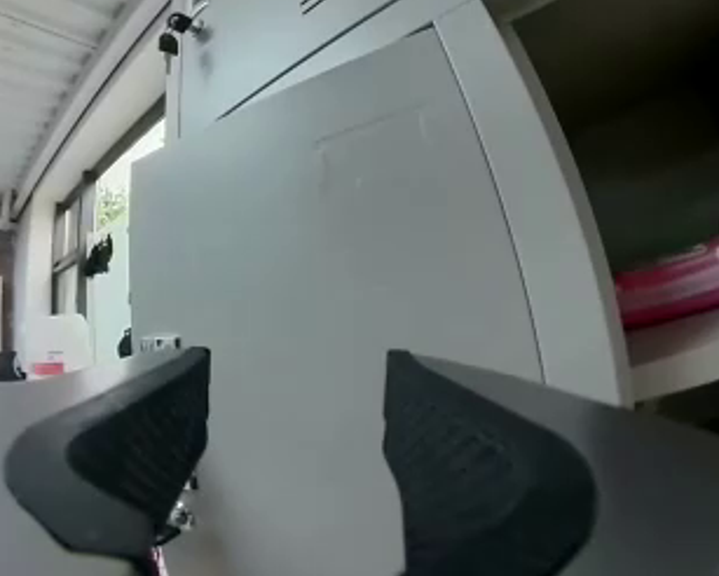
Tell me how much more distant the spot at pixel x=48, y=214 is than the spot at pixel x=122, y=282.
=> roughly 74.0 cm
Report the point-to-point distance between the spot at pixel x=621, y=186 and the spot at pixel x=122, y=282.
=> roughly 236.1 cm
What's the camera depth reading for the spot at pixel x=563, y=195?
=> roughly 14.5 cm
